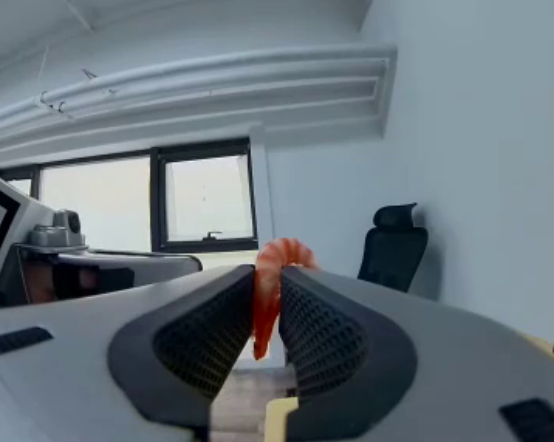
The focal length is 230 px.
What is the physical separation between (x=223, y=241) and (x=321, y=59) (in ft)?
5.360

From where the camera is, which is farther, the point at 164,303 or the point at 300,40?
the point at 300,40

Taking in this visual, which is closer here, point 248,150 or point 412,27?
point 412,27

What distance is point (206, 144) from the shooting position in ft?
6.423

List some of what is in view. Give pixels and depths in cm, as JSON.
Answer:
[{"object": "shrimp", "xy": [273, 268], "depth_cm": 11.9}]

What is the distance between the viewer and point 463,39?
64.6 cm

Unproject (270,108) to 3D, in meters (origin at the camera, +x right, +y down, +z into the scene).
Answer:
(-0.054, -0.875, 1.679)

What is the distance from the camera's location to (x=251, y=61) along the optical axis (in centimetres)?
117.7

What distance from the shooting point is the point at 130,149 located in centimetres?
188.7

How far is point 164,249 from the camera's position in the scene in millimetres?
2047

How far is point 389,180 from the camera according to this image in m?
1.696

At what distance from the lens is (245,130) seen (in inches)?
69.46

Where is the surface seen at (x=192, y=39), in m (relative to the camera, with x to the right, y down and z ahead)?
(-0.753, -1.544, 1.543)

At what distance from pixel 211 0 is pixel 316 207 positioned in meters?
2.179

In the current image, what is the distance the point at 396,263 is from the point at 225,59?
158.2 cm

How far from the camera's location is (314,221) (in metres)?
1.725

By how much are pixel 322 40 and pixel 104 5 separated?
2335mm

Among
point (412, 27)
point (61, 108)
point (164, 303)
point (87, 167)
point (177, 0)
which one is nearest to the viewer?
point (164, 303)
